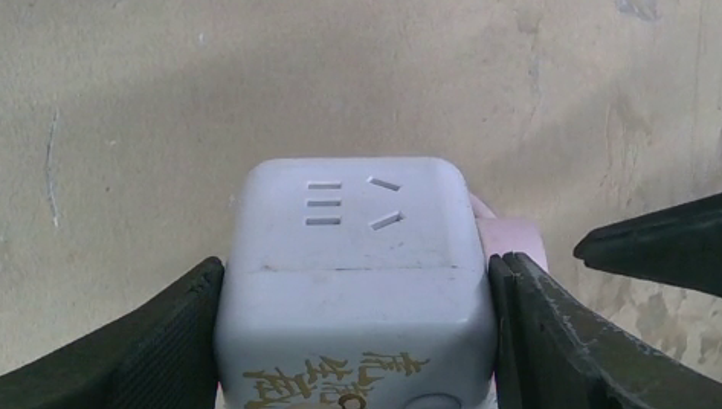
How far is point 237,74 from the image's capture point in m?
0.237

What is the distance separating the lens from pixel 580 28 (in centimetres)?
30.7

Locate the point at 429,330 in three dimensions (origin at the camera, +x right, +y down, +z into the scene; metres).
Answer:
(0.013, 0.024, 0.127)

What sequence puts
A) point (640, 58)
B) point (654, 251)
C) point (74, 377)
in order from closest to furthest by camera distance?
1. point (74, 377)
2. point (654, 251)
3. point (640, 58)

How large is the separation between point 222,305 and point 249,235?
0.018m

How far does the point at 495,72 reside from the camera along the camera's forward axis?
11.30 inches

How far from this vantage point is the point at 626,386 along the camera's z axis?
80mm

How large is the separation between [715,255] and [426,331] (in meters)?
0.104

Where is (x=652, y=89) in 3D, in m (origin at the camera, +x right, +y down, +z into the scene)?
(0.154, -0.061, 0.333)

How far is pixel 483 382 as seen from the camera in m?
0.136

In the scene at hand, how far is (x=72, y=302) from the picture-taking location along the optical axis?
0.220 meters

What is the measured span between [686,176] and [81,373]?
342mm

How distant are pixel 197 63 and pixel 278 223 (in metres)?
0.108

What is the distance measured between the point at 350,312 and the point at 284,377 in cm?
1.9

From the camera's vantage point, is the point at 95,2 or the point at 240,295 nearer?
the point at 240,295

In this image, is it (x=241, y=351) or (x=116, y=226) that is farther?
(x=116, y=226)

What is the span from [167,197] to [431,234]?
12.0 centimetres

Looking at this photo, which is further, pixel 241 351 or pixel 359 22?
pixel 359 22

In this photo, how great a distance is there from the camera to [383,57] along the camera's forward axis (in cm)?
26.2

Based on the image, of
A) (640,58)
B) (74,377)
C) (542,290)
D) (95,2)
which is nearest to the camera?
(74,377)

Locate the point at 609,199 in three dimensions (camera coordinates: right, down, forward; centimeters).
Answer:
(12.6, -0.3, 32.5)

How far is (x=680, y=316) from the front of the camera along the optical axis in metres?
0.357

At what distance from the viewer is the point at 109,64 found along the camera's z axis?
0.218 meters
